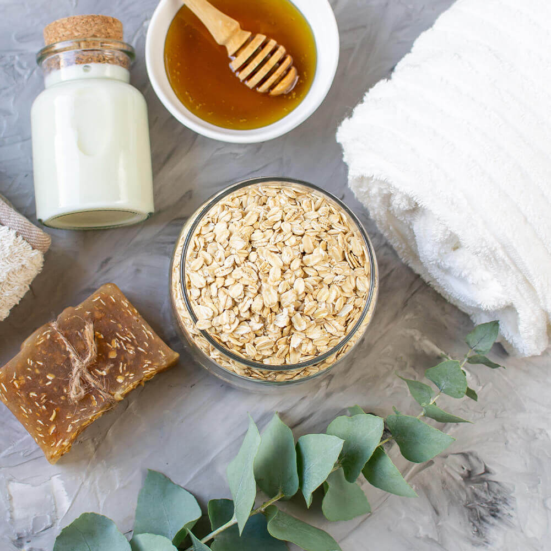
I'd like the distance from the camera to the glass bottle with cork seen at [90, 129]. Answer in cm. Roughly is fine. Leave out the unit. 39
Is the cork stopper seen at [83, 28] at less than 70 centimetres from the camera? yes
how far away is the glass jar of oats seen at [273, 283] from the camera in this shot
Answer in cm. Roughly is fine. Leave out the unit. 36
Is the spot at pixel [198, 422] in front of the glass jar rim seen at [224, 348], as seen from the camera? no
